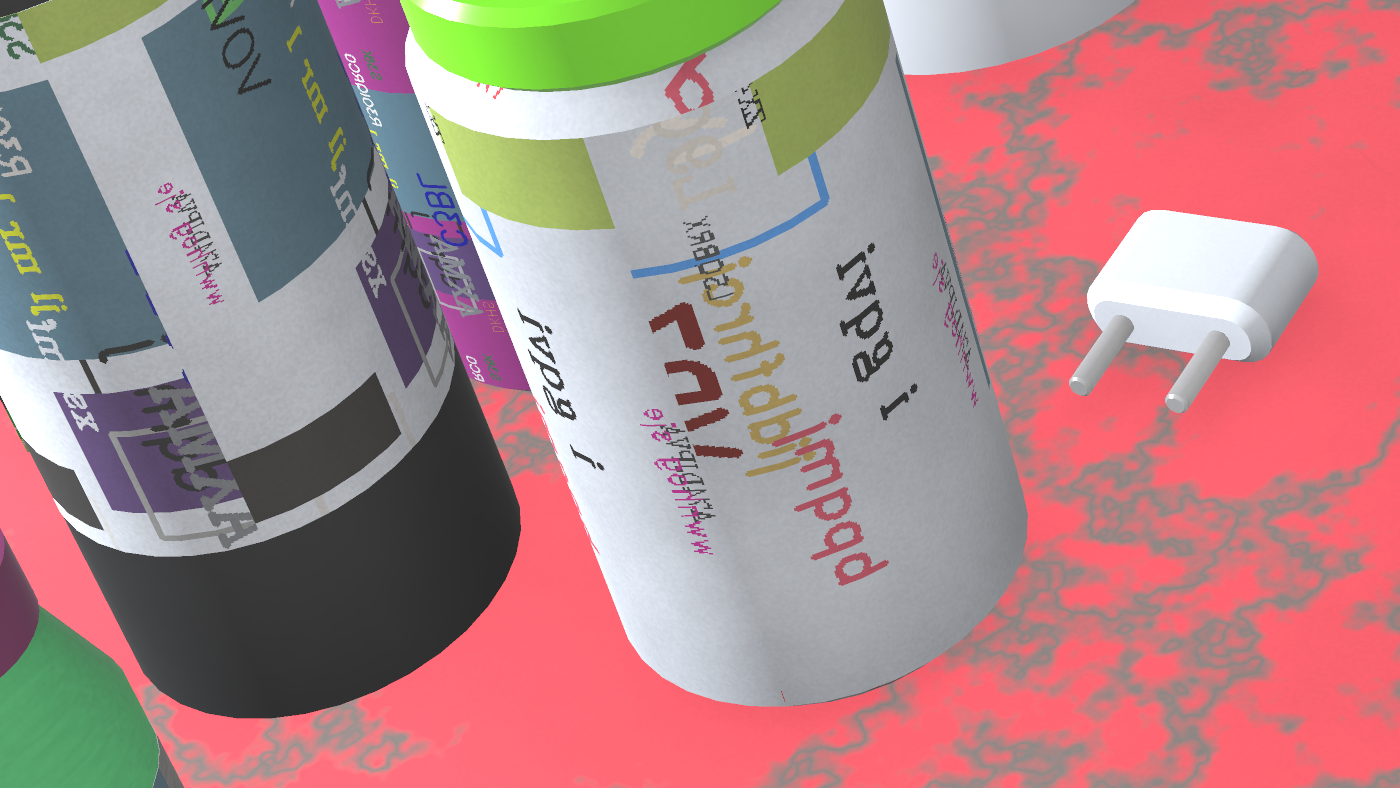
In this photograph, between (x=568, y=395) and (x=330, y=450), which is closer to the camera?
(x=568, y=395)

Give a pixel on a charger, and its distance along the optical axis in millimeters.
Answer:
[1196,295], 628 millimeters

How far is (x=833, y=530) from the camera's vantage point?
566mm

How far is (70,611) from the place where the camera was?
0.67 metres

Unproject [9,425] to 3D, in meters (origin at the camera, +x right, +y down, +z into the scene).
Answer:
(-0.139, 0.006, 0.721)

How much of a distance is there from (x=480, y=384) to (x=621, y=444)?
0.13 m

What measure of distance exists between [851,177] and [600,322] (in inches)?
1.73

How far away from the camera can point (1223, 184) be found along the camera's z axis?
2.212 ft

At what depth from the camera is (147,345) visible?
577mm

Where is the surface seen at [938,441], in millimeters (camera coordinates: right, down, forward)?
(38, 8, 570)

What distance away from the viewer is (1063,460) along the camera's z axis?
0.63 metres

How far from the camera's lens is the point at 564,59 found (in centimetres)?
51.2

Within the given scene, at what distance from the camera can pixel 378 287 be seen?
23.58 inches

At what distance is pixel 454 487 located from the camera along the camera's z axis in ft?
2.05

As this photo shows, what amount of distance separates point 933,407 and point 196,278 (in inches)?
4.71

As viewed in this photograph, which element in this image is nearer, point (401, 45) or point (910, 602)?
point (910, 602)

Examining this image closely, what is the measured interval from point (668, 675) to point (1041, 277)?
11.9 centimetres

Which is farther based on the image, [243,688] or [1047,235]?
[1047,235]
